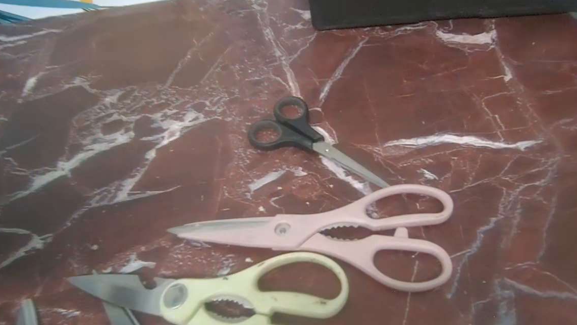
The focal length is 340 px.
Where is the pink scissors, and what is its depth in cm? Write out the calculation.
Pixel: (290, 231)
Opposite edges: (170, 232), (408, 237)
Span in pixels = √((408 − 170)² + (237 − 232)²) = 238 px
Physical span ≈ 17.7 cm
Depth = focal length × physical span ÷ span in pixels = 340 × 17.7 ÷ 238 = 25.3 cm
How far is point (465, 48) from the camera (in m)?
0.38
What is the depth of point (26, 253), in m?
0.27
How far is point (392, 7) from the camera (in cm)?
39.7
